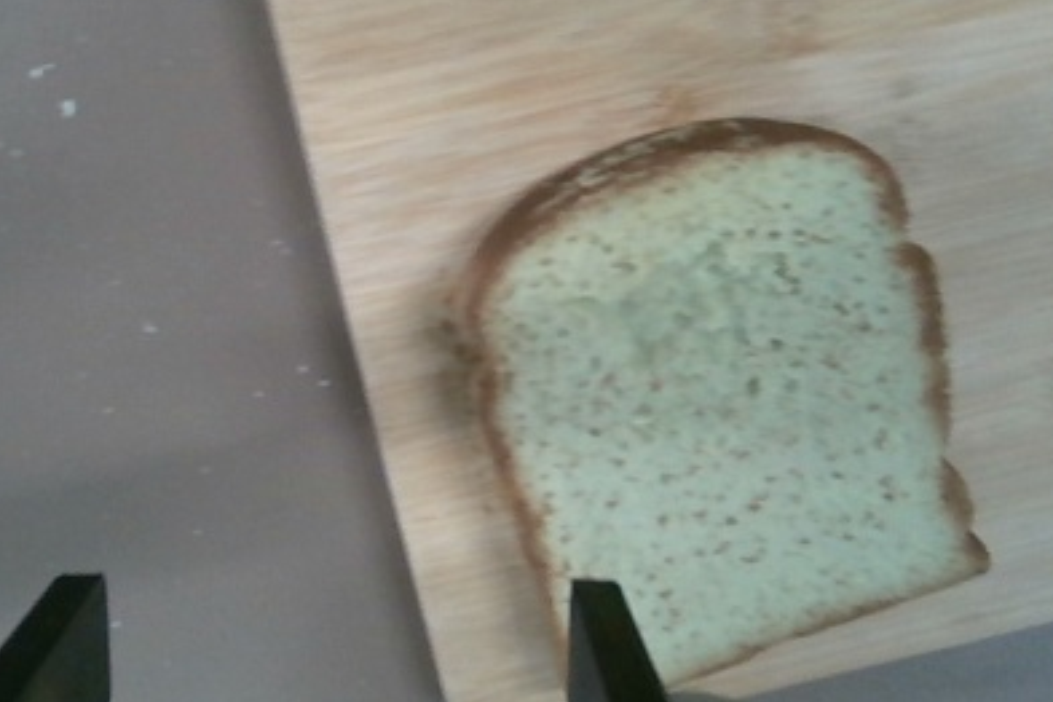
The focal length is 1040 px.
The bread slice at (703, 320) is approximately 10.6 cm in width.
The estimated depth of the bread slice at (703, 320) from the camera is 23.4 cm.
